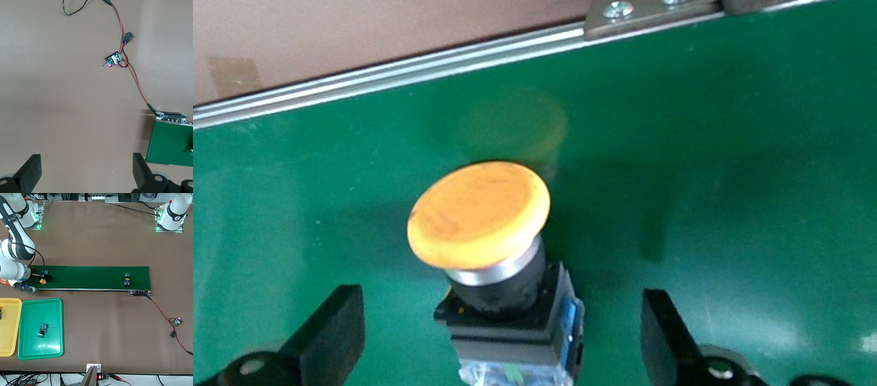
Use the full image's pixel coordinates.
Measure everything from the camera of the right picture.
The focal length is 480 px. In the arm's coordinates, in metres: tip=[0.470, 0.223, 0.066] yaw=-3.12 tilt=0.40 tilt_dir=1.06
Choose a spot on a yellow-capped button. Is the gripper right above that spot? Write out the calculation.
Yellow-capped button: pixel (492, 267)
Going straight down, the gripper lands at: (507, 300)
Error right in the image ≈ 0.003 m
Error up in the image ≈ 0.036 m
Image right, in the arm's axes = (cos(yaw), sin(yaw)) = (cos(-3.12), sin(-3.12)) = (-1.000, -0.022)
Image up, in the arm's axes = (-sin(yaw), cos(yaw)) = (0.022, -1.000)
Move = error right · image right + error up · image up = 0.003 · (-1.000, -0.022) + 0.036 · (0.022, -1.000) = (-0.002, -0.036) m
Target = tip + move = (0.470, 0.223) + (-0.002, -0.036) = (0.468, 0.187) m
Length of the move = √((-0.002)² + (-0.036)²) = 0.036 m
Lined up (within 0.02 m)? 0.036 ≥ 0.02, so no
